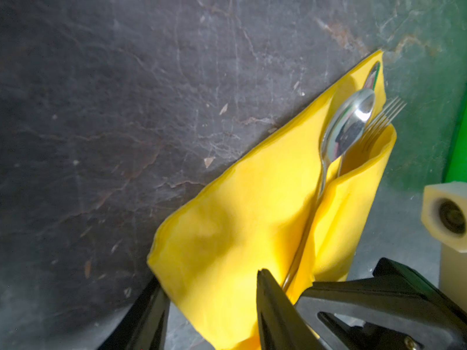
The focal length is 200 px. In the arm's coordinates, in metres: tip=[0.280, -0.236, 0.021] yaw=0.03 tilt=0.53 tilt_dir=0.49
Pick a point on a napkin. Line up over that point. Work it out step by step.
Napkin: pixel (230, 227)
Going straight down, the gripper lands at: (204, 275)
Gap right in the image ≈ 0.016 m
Gap up in the image ≈ 0.021 m
Image right, in the arm's axes = (cos(yaw), sin(yaw)) = (cos(0.03), sin(0.03)) = (1.000, 0.030)
Image up, in the arm's axes = (-sin(yaw), cos(yaw)) = (-0.030, 1.000)
Move = gap right × image right + gap up × image up = 0.016 × (1.000, 0.030) + 0.021 × (-0.030, 1.000) = (0.015, 0.021) m
Target = tip + move = (0.280, -0.236) + (0.015, 0.021) = (0.295, -0.215) m
Length of the move = √(0.015² + 0.021²) = 0.026 m
Already lined up (within 0.02 m)? 0.026 ≥ 0.02, so no
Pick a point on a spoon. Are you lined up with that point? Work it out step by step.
Spoon: pixel (348, 127)
Going straight down, the gripper lands at: (204, 275)
Gap right in the image ≈ 0.097 m
Gap up in the image ≈ 0.066 m
Image right, in the arm's axes = (cos(yaw), sin(yaw)) = (cos(0.03), sin(0.03)) = (1.000, 0.030)
Image up, in the arm's axes = (-sin(yaw), cos(yaw)) = (-0.030, 1.000)
Move = gap right × image right + gap up × image up = 0.097 × (1.000, 0.030) + 0.066 × (-0.030, 1.000) = (0.095, 0.069) m
Target = tip + move = (0.280, -0.236) + (0.095, 0.069) = (0.375, -0.167) m
Length of the move = √(0.095² + 0.069²) = 0.117 m
Lined up (within 0.02 m)? 0.117 ≥ 0.02, so no
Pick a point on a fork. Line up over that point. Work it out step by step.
Fork: pixel (379, 121)
Going straight down, the gripper lands at: (204, 275)
Gap right in the image ≈ 0.150 m
Gap up in the image ≈ 0.070 m
Image right, in the arm's axes = (cos(yaw), sin(yaw)) = (cos(0.03), sin(0.03)) = (1.000, 0.030)
Image up, in the arm's axes = (-sin(yaw), cos(yaw)) = (-0.030, 1.000)
Move = gap right × image right + gap up × image up = 0.150 × (1.000, 0.030) + 0.070 × (-0.030, 1.000) = (0.148, 0.075) m
Target = tip + move = (0.280, -0.236) + (0.148, 0.075) = (0.428, -0.161) m
Length of the move = √(0.148² + 0.075²) = 0.166 m
Already lined up (within 0.02 m)? 0.166 ≥ 0.02, so no
